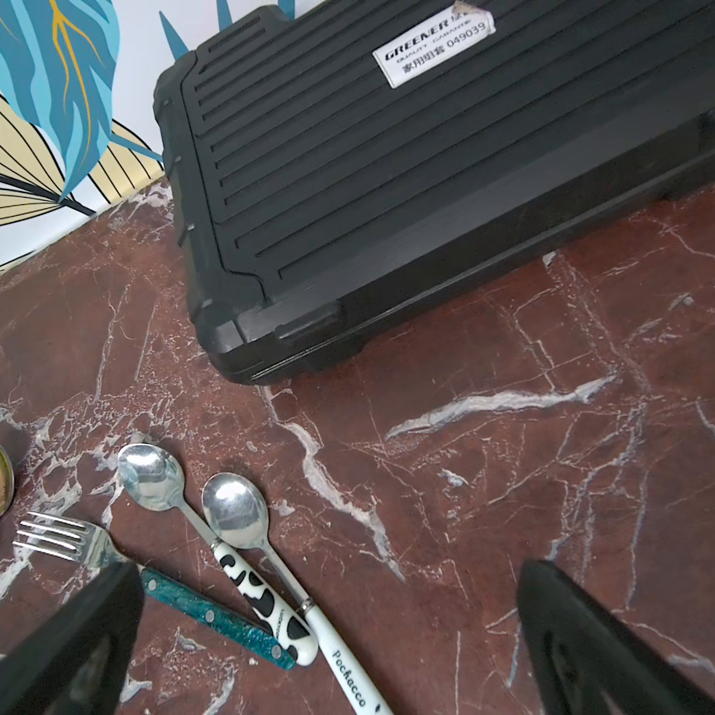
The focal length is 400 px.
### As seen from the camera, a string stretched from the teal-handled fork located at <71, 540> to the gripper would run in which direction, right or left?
right

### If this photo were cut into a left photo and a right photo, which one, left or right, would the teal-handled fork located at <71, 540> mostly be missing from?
right

